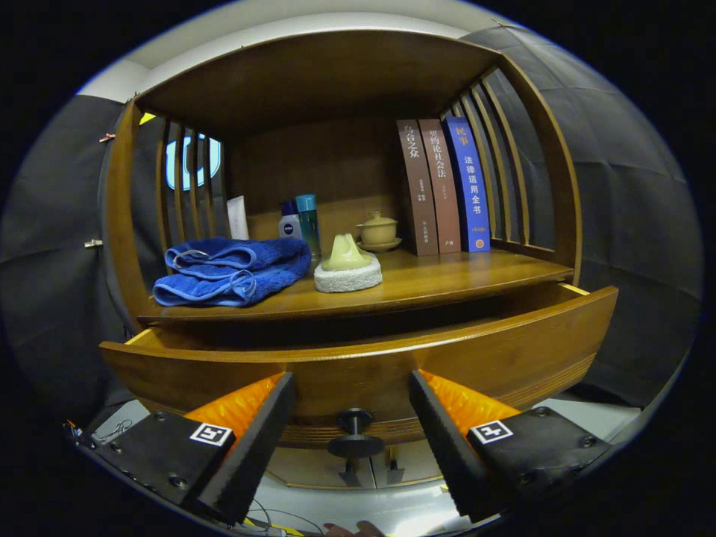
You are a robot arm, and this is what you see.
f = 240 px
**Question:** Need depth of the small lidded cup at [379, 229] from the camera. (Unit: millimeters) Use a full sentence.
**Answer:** The small lidded cup at [379, 229] lies at roughly 436 millimeters from the camera.

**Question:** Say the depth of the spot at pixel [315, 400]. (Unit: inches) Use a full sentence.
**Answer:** The estimated depth of the spot at pixel [315, 400] from the camera is 5.2 inches.

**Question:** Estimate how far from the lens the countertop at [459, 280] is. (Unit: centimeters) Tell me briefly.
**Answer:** The depth of the countertop at [459, 280] is 23.4 centimeters.

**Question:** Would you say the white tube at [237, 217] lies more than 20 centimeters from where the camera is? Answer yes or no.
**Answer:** Yes

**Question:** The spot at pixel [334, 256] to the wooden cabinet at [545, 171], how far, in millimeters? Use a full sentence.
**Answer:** A string stretched from the spot at pixel [334, 256] to the wooden cabinet at [545, 171] would measure 707 millimeters.

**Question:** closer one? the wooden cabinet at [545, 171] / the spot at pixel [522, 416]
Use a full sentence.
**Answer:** Of the spot at pixel [522, 416] and the wooden cabinet at [545, 171], the one nearer the lens is the spot at pixel [522, 416].

